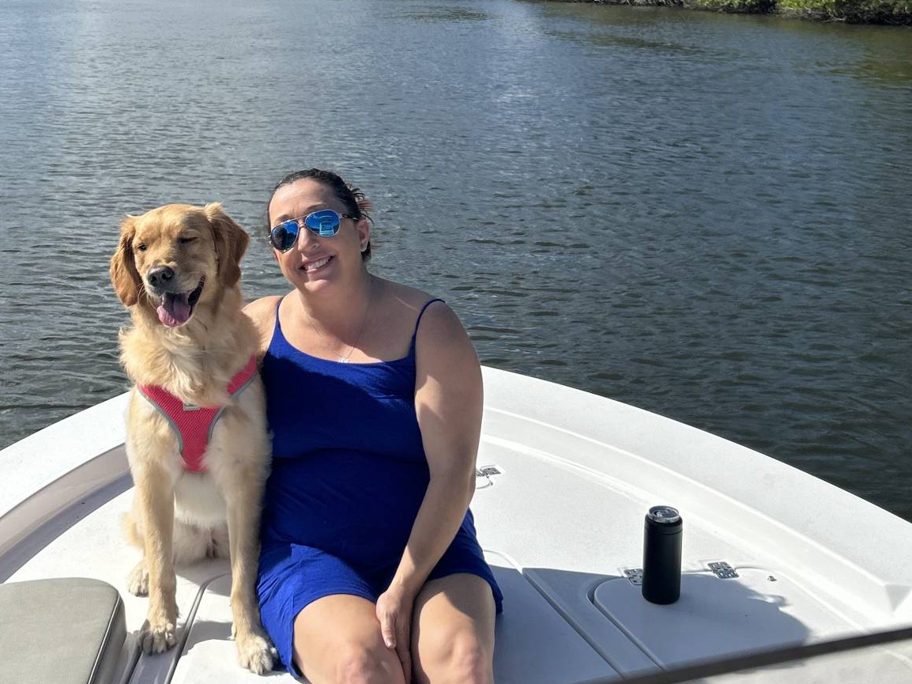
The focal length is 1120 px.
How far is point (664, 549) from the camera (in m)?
3.365
